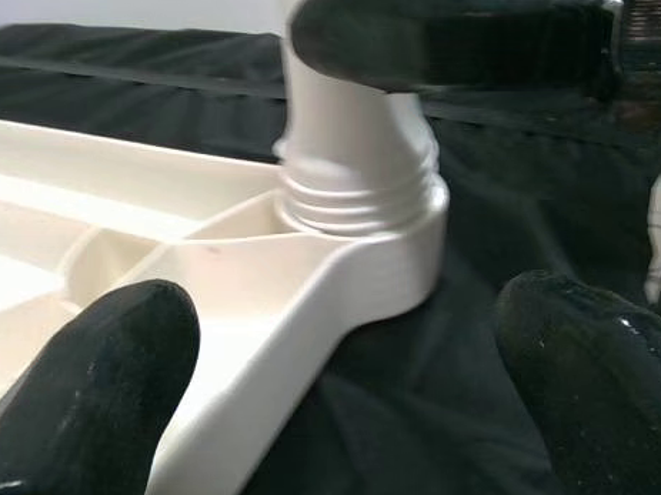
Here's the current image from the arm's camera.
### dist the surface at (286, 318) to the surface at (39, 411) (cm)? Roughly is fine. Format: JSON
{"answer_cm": 9}

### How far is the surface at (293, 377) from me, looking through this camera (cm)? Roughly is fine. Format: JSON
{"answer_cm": 16}

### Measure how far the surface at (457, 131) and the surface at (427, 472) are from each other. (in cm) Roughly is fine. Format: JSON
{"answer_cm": 19}

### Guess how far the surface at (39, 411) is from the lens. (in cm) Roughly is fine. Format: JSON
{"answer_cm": 6}

